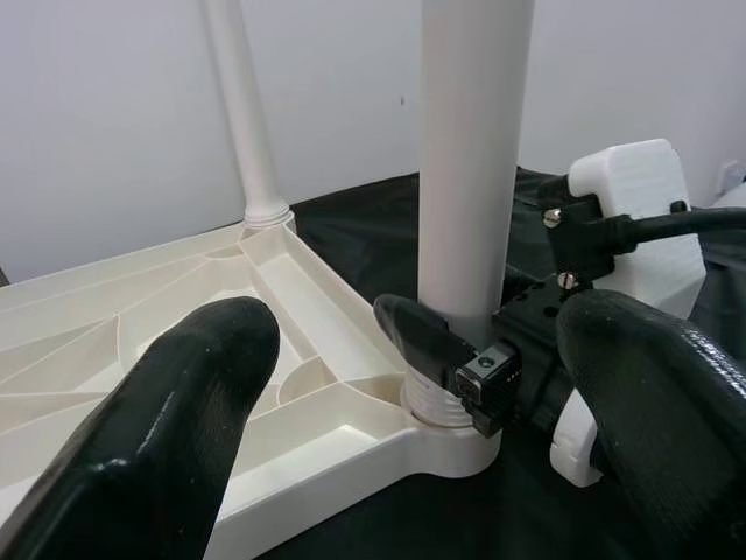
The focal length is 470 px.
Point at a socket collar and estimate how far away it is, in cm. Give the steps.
Pixel: (441, 403)
Edges: (403, 385), (466, 427)
Span in pixels = √((466 − 403)² + (427 − 385)²) = 76 px
Real span ≈ 3.7 cm
Distance from the camera = focal length × real span ÷ span in pixels = 470 × 3.7 ÷ 76 = 22.9 cm
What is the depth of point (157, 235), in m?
0.510
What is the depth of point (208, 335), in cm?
7.6
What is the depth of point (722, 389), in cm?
6.1
